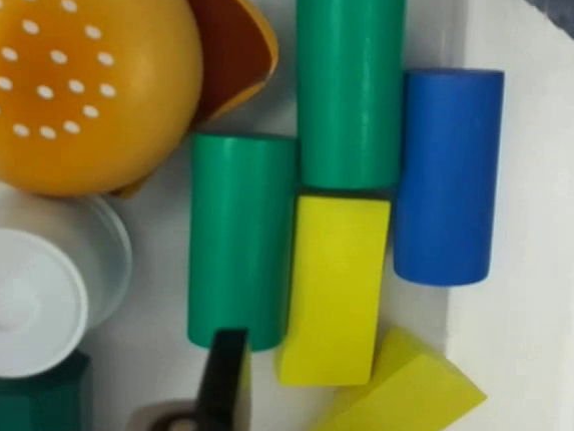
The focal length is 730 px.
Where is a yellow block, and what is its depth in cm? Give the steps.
Location: (339, 247)
Endpoints: (321, 385), (343, 197)
Size in pixels = √((343 - 321)² + (385 - 197)²) = 189 px
Physical size ≈ 5.9 cm
Distance = focal length · physical size / size in pixels = 730 · 5.9 / 189 = 22.8 cm
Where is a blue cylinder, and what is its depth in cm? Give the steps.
Location: (446, 196)
Endpoints: (438, 285), (455, 69)
Size in pixels = √((455 - 438)² + (285 - 69)²) = 217 px
Physical size ≈ 6.1 cm
Distance = focal length · physical size / size in pixels = 730 · 6.1 / 217 = 20.5 cm
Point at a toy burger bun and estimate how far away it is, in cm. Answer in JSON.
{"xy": [94, 46], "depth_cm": 17.1}
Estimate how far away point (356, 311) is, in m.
0.221
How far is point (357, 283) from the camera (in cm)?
21.8
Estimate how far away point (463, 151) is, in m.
0.203
